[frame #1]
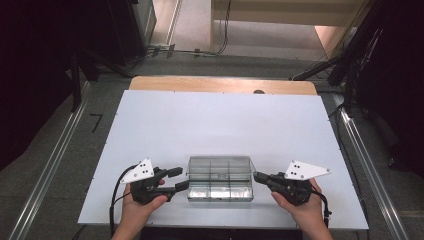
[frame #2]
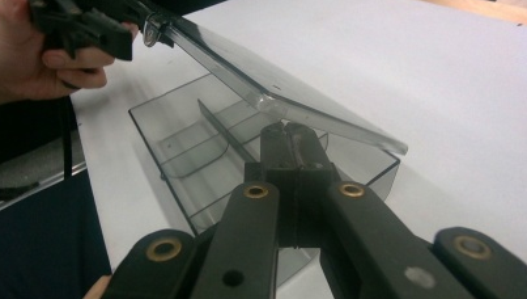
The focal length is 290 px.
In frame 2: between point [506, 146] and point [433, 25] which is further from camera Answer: point [433, 25]
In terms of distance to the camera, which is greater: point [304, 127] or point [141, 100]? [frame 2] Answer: point [141, 100]
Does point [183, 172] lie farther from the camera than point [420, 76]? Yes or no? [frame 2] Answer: no
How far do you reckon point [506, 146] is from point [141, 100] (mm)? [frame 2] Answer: 357 millimeters
